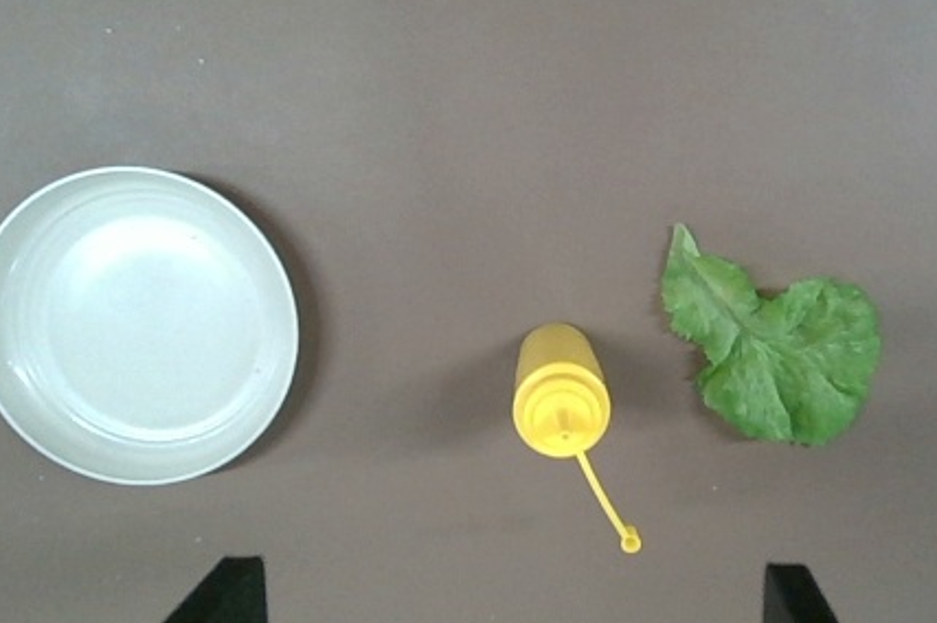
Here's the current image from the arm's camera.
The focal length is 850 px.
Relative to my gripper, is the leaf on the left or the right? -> Right
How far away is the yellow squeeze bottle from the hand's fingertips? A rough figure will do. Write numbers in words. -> Twenty-four centimetres
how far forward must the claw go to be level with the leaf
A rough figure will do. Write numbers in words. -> Thirty-eight centimetres
